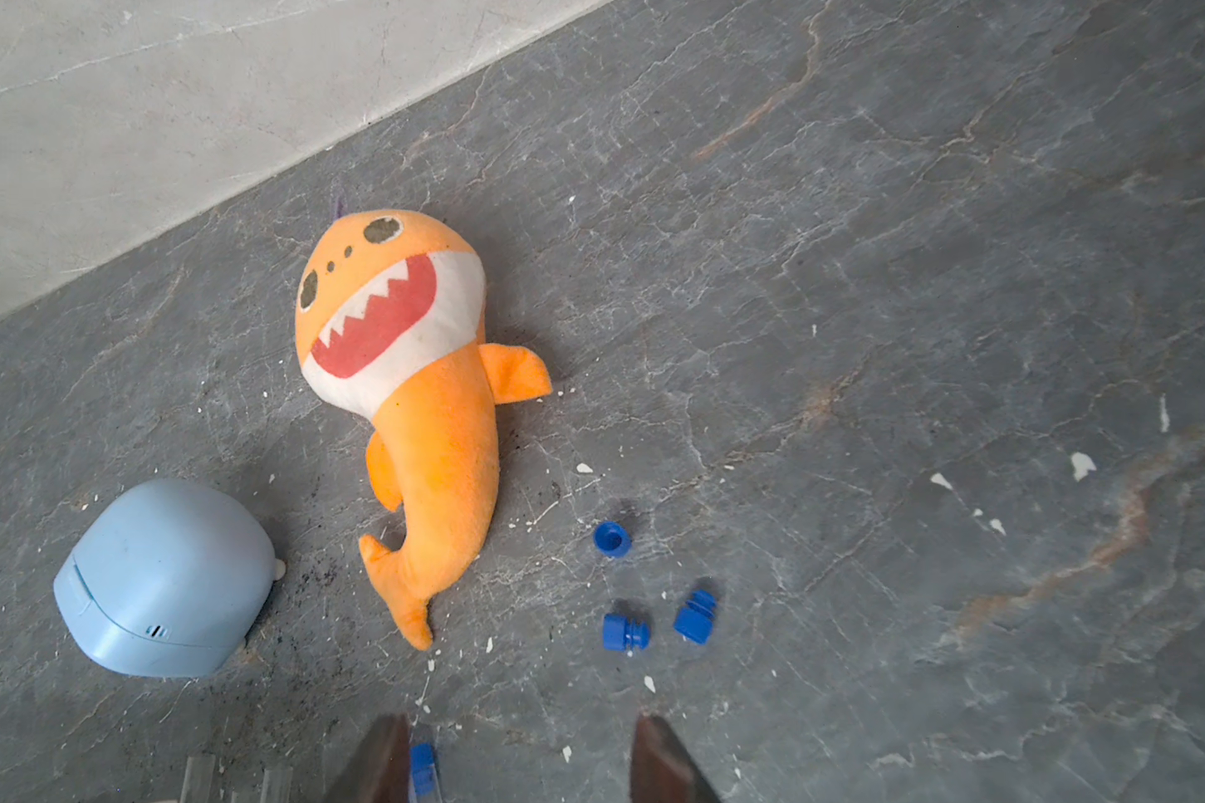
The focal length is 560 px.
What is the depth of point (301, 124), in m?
0.519
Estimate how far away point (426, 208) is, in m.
0.431
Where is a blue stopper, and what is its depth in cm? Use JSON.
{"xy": [612, 539], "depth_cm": 27.7}
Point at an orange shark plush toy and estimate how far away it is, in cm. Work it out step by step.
Position in the image: (396, 359)
Opposite edges: (373, 212), (481, 546)
Apparent size = √((481 - 373)² + (546 - 212)²) = 351 px
True size ≈ 18.2 cm
Distance = focal length · true size / apparent size = 560 · 18.2 / 351 = 29.0 cm
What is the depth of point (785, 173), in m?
0.319
